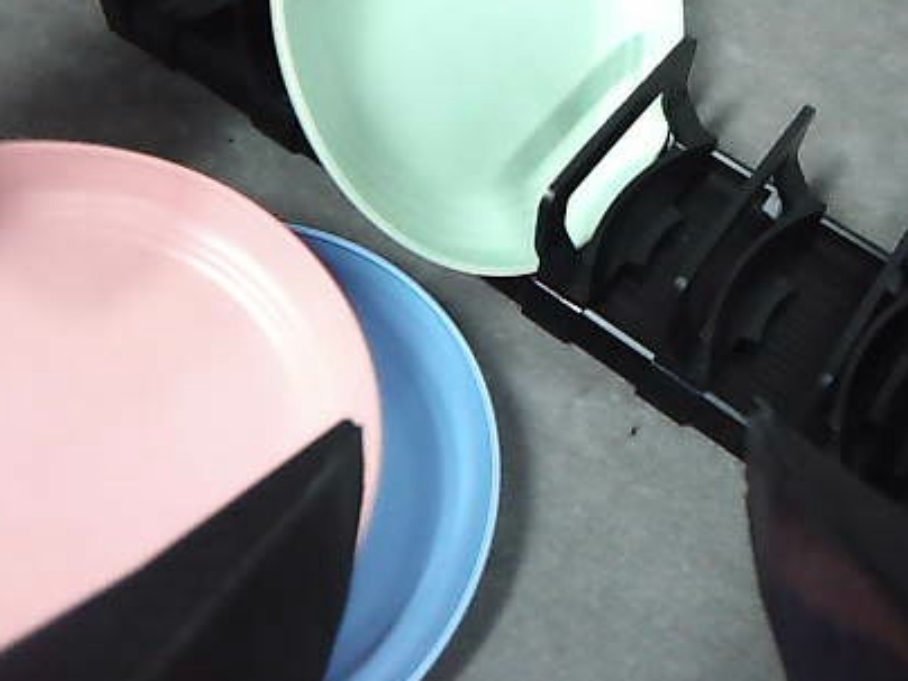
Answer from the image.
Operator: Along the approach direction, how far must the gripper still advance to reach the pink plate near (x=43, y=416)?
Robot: 0.167 metres from the fingertips.
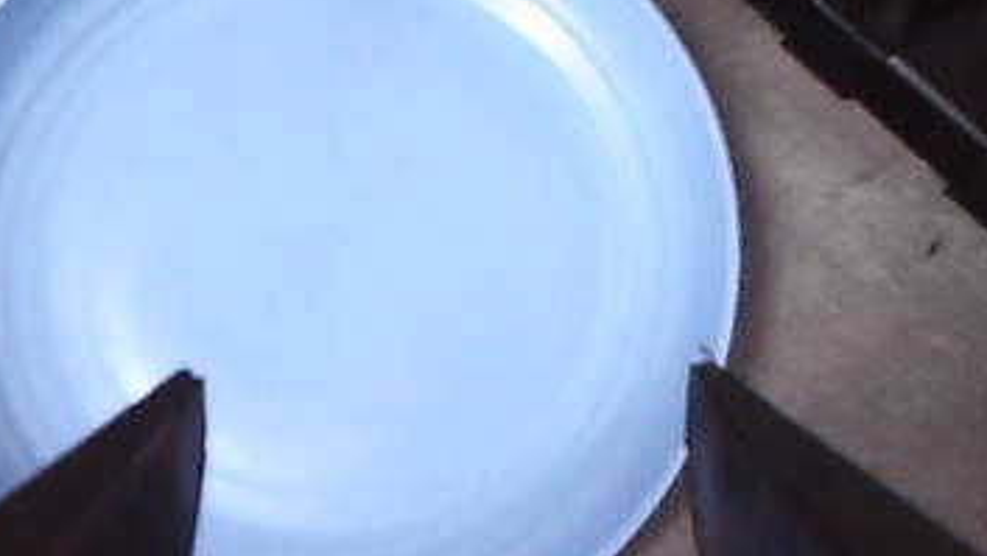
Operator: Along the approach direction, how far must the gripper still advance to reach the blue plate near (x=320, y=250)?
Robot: 0.178 metres from the fingertips.
